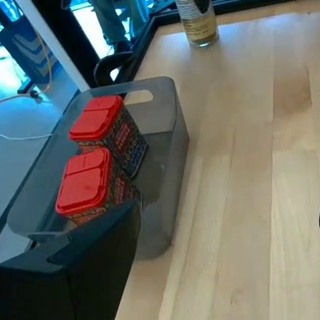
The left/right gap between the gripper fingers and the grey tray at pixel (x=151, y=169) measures 7 cm to the left.
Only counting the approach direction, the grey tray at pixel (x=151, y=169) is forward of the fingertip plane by 24 cm.
